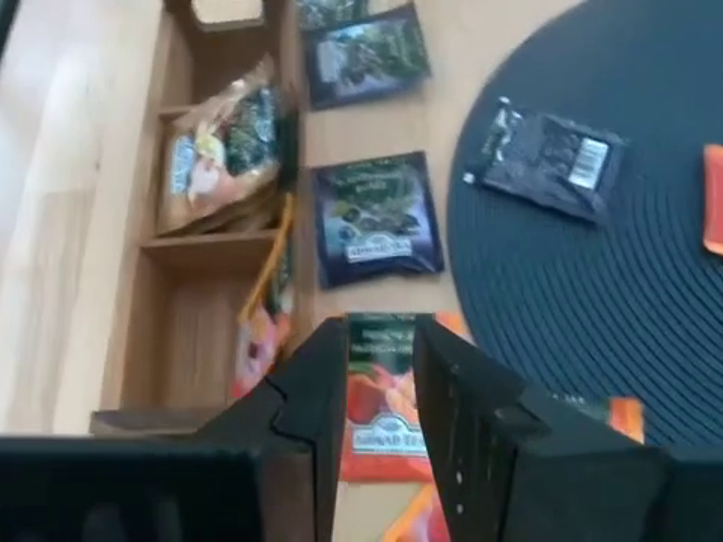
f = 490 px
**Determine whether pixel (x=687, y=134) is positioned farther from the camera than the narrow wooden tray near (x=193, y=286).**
Yes

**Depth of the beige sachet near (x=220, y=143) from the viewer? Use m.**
Around 0.22 meters

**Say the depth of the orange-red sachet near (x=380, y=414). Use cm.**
Around 22 centimeters

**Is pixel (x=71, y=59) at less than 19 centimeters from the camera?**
No

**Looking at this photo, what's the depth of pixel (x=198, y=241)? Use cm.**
Around 21 centimeters

